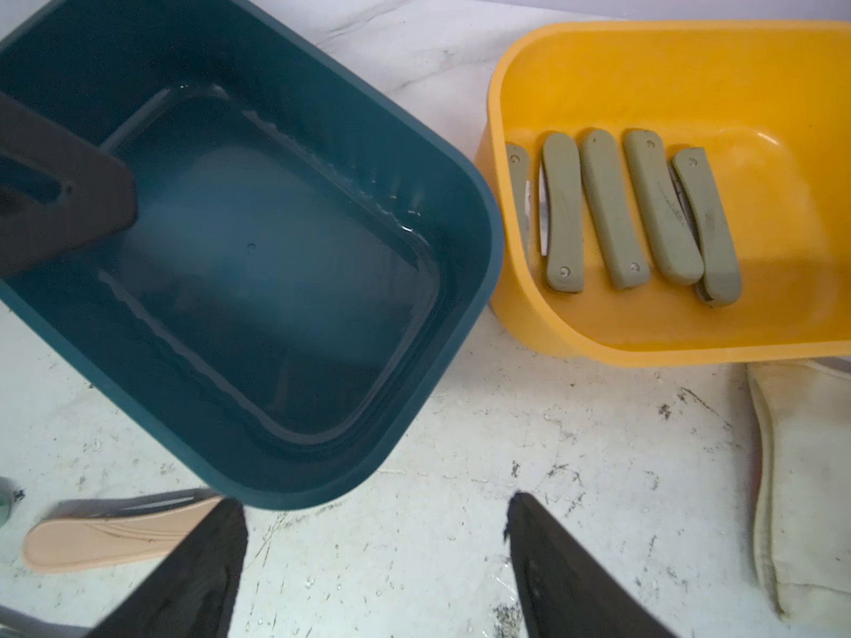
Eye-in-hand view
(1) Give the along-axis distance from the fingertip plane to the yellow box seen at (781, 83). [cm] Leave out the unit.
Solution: 19.2
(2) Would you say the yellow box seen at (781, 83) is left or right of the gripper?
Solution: right
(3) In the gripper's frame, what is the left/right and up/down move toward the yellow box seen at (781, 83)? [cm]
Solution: right: 24.6 / up: 10.8
